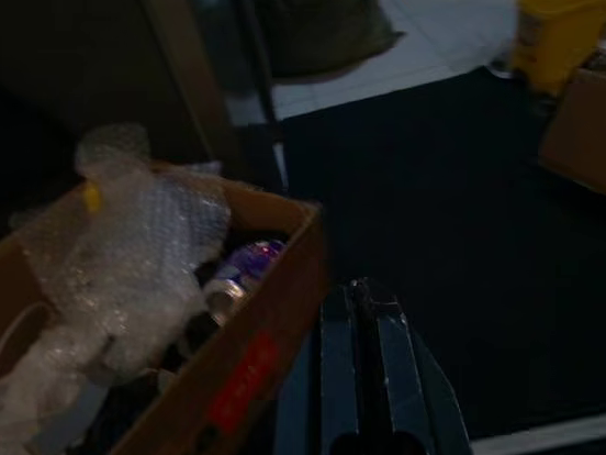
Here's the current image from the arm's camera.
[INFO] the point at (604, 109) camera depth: 92.0 cm.
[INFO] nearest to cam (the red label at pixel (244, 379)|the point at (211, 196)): The red label at pixel (244, 379).
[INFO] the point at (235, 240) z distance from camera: 53.5 cm.
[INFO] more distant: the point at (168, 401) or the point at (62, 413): The point at (62, 413).
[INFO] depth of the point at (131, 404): 43.2 cm.
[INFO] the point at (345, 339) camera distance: 8.0 cm.
